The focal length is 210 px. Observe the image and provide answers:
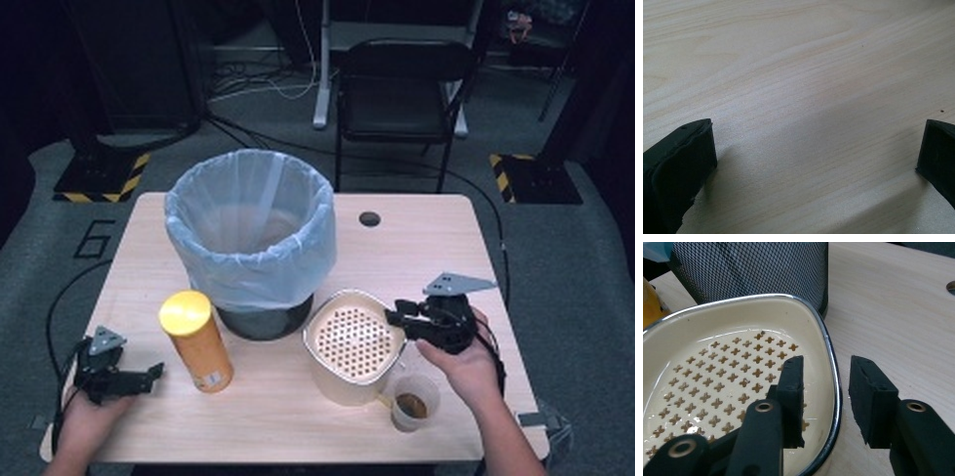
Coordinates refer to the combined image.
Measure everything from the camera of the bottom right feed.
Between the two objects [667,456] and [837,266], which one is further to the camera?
[837,266]

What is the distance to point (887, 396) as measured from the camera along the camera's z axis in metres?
0.073

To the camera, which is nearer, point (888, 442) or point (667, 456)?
point (667, 456)

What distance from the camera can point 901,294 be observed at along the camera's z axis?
1.123 ft

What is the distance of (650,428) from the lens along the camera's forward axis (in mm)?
128

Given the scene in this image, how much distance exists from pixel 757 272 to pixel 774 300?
2.44 inches

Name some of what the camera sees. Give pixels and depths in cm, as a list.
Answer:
- strainer [699, 383]: 15.3 cm

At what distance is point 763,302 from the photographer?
16.9cm

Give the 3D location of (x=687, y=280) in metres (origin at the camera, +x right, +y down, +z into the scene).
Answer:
(-0.117, -0.082, 0.226)

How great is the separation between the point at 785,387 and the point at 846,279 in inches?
14.37

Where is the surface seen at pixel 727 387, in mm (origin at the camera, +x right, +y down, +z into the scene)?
(-48, 19, 145)

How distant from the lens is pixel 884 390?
7.3 centimetres

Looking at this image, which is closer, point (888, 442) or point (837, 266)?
point (888, 442)

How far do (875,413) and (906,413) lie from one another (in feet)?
0.040

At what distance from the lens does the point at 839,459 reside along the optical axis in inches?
8.09

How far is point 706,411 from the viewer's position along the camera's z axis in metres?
0.130

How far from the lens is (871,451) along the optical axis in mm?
205

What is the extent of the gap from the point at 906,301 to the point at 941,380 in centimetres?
15.0
